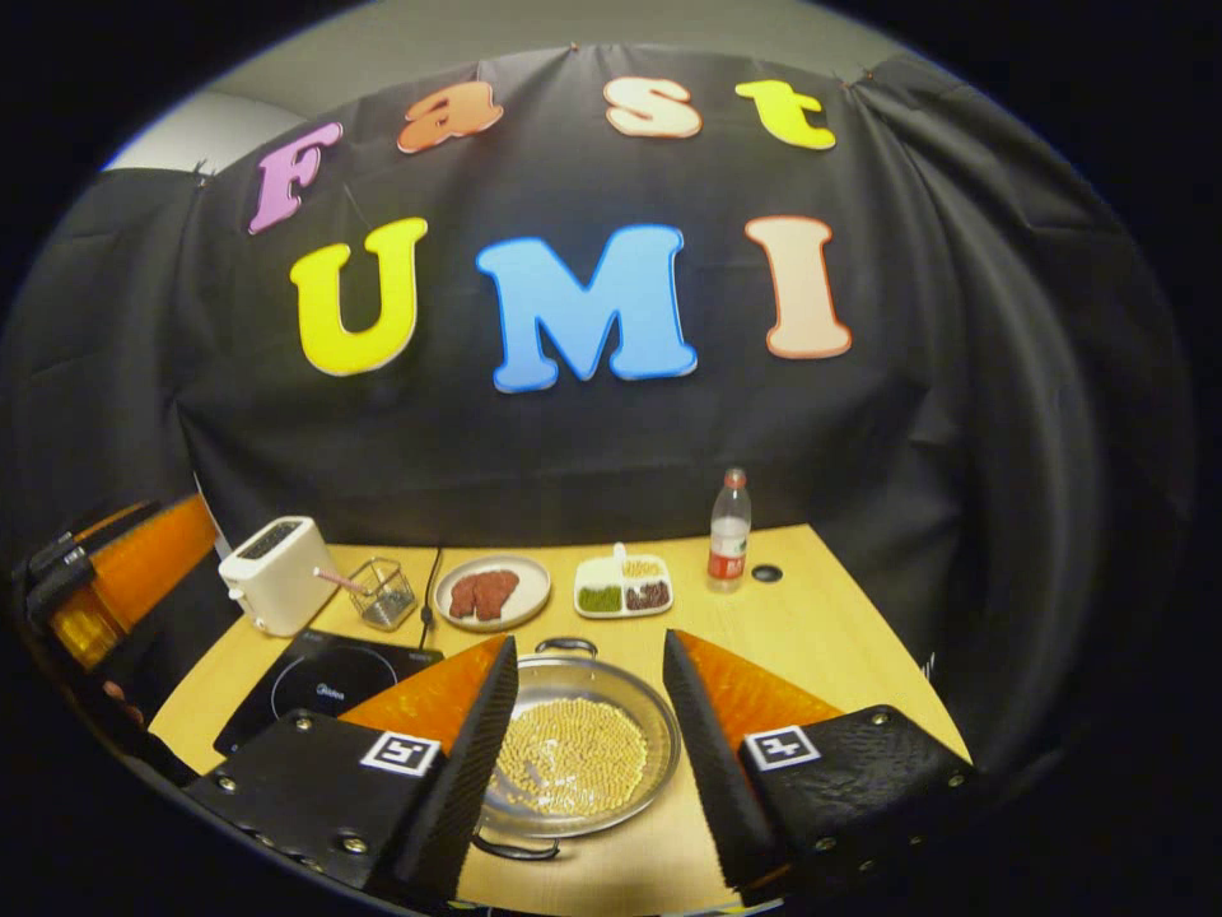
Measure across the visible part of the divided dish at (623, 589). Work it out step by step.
Physical size: about 15.8 cm
Edge pixels: (576, 583), (670, 579)
Size in the image = sqrt((670 - 576)^2 + (583 - 579)^2) = 94 px
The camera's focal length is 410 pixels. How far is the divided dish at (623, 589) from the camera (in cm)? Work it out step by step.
Depth = focal length * physical size / size in the image = 410 * 15.8 / 94 = 68.9 cm
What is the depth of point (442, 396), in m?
0.687
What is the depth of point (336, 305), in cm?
61.6
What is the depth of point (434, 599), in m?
0.617
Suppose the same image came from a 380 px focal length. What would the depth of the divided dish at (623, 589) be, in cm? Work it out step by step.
Depth = focal length * physical size / size in the image = 380 * 15.8 / 94 = 63.9 cm
